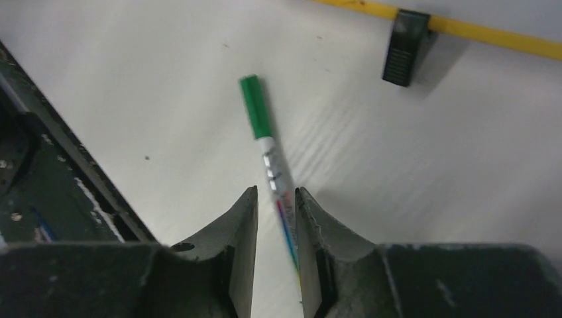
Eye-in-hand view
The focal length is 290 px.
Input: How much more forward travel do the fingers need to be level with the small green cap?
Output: 64 millimeters
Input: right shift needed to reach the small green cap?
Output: No
